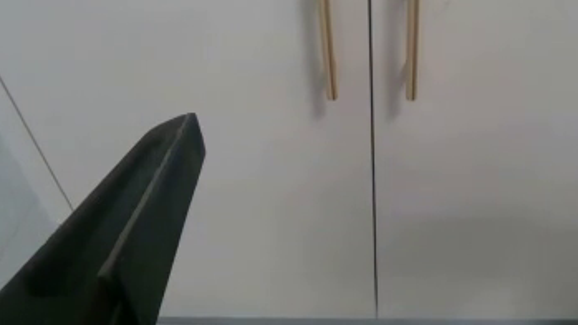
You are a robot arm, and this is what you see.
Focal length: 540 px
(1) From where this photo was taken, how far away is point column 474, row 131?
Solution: 0.568 m
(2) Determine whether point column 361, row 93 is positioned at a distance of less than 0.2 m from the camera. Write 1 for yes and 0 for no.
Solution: 0
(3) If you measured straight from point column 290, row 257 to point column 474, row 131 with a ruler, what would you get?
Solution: 0.308 m
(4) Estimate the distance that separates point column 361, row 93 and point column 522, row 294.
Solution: 0.432 m
